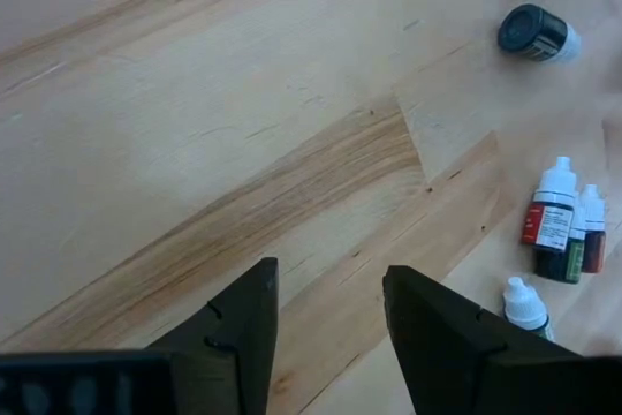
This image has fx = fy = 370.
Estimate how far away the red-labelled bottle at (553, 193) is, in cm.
18.9
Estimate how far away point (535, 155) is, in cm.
18.9
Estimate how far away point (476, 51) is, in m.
0.159
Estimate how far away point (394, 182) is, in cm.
14.6
